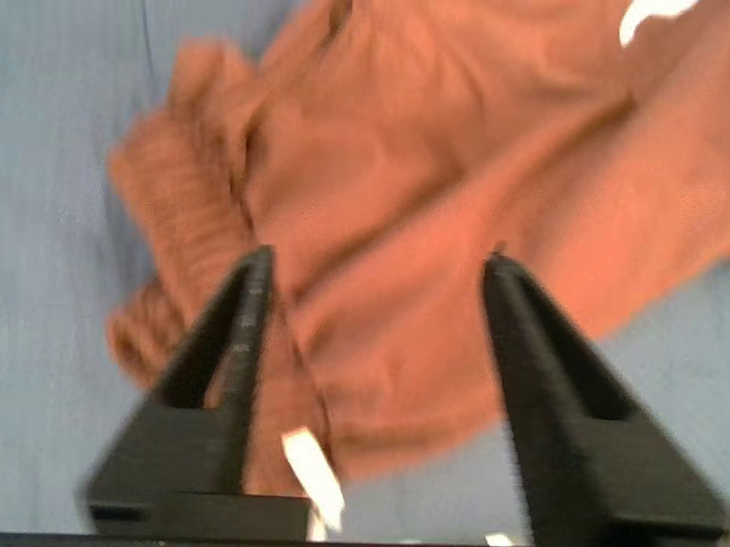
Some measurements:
In terms of distance to the camera, between the point at [57, 120] and the point at [325, 33] the larger belongs to the point at [325, 33].
The camera sees the point at [314, 289] at a depth of 21 centimeters.
The straight-line distance between the point at [57, 120] and the point at [325, 33] is 12 centimeters.
The actual distance between the point at [263, 199] and the point at [338, 260] is close to 4 centimeters.
A straight line from the point at [439, 188] to the point at [33, 145] would be 17 centimeters long.
The distance from the camera to the point at [33, 145] comes out to 19 centimeters.
The point at [439, 188] appears at a camera distance of 23 centimeters.
